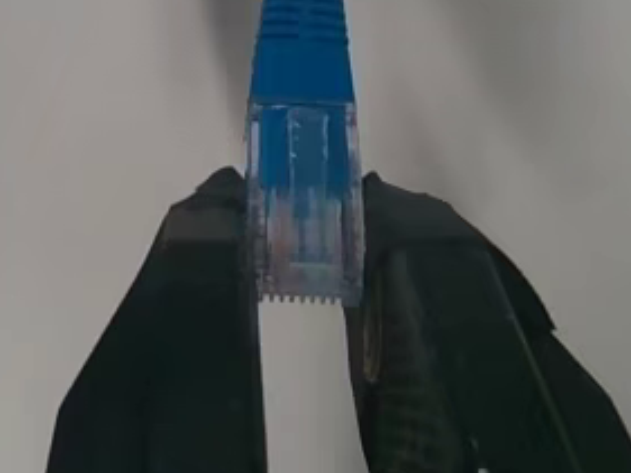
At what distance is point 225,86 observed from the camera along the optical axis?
20.7 cm

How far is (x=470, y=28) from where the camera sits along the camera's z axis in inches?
6.84

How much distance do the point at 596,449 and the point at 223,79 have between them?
15.8 cm

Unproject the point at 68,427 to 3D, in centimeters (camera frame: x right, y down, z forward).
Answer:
(-1.8, 1.4, 6.4)

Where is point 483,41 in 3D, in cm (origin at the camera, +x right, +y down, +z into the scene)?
(3.2, -3.8, 17.1)

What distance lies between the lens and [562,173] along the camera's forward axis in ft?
0.498

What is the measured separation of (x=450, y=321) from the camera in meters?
0.070

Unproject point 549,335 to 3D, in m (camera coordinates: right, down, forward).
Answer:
(0.018, 0.007, 0.072)

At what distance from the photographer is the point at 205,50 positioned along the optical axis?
0.217 metres

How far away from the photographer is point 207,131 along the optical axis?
8.05 inches

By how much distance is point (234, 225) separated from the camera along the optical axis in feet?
0.277

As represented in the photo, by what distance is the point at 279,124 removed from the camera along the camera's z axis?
3.59 inches

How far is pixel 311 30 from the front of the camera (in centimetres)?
9.7
